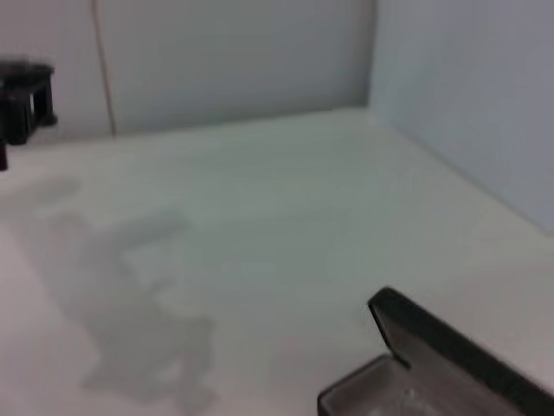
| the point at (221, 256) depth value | 46 cm. |
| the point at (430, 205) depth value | 54 cm. |
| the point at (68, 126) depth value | 69 cm. |
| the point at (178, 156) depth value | 62 cm. |
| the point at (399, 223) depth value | 51 cm. |
